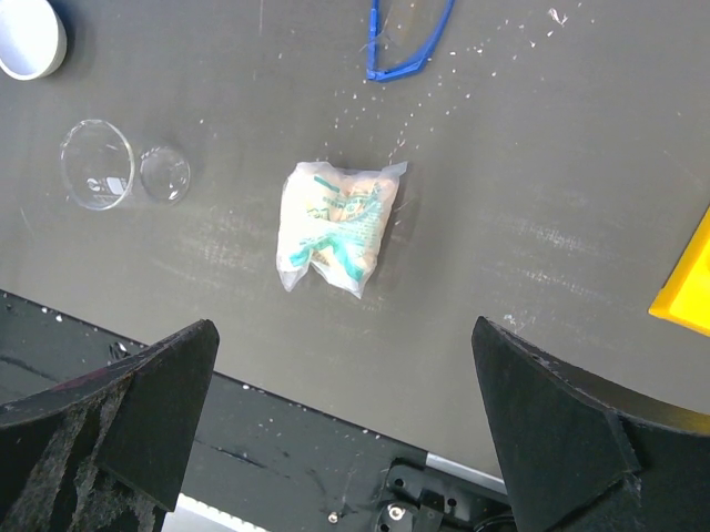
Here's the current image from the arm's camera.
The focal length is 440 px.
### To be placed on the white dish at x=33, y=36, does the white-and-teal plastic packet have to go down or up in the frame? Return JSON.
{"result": "up"}

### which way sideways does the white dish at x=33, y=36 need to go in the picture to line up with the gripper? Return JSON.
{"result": "right"}

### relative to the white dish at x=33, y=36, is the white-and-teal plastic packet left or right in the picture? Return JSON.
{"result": "right"}

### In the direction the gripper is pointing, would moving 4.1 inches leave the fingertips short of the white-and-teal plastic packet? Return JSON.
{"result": true}

